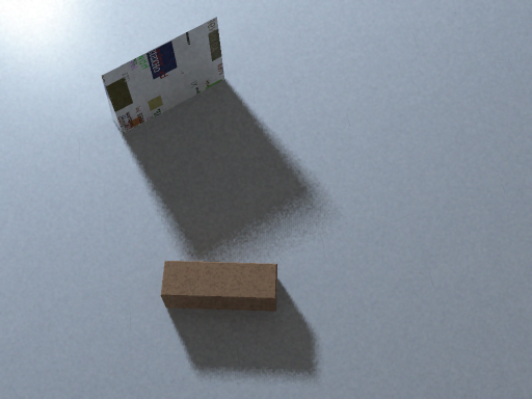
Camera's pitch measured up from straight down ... 27 deg
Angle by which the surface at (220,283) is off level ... 0 deg
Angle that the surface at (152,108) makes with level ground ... 90 deg
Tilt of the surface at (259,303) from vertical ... 1 deg
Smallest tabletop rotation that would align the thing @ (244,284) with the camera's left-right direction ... 2 deg
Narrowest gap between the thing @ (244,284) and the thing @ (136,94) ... 0.144m
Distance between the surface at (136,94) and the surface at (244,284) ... 0.192m
